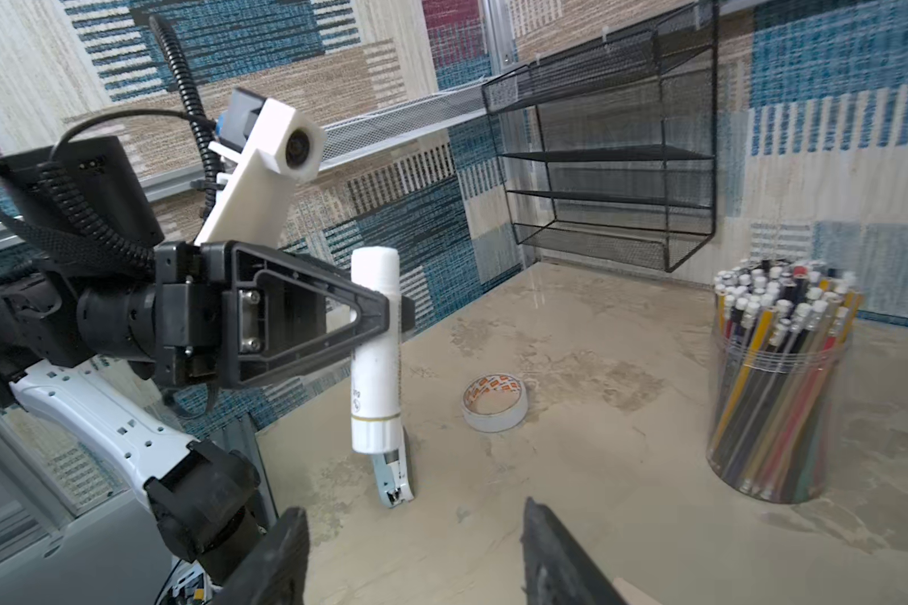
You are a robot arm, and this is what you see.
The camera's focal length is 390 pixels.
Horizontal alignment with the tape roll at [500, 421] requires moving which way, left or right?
Right

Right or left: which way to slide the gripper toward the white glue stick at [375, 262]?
Left

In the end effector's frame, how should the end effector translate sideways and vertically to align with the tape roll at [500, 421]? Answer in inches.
Right: 4.4 inches, down: 10.0 inches

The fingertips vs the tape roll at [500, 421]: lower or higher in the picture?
Lower

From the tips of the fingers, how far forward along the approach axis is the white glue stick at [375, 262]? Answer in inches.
4.4 inches

